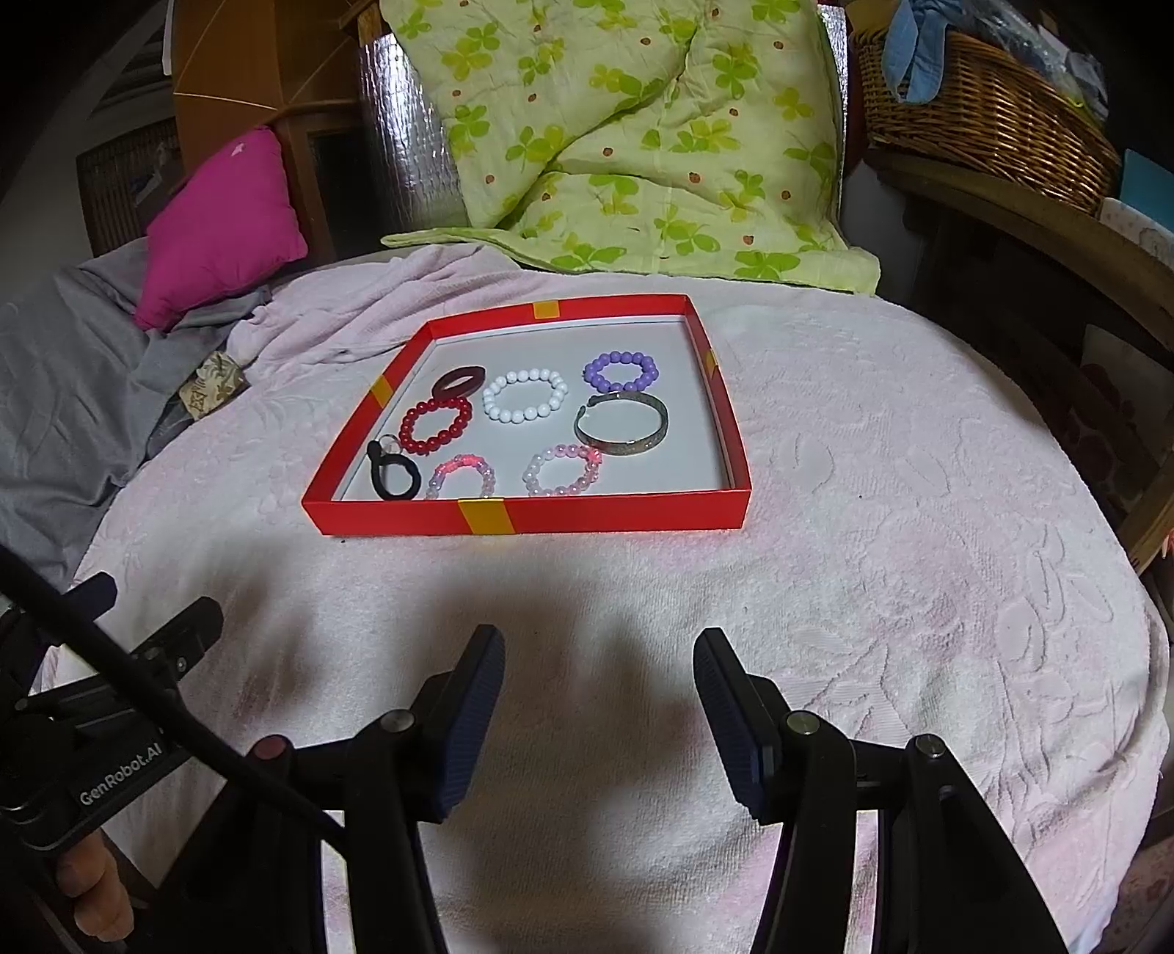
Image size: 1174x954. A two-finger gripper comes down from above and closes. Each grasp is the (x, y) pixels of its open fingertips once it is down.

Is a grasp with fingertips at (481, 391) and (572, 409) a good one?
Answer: Yes

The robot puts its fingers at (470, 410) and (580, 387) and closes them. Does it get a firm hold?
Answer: Yes

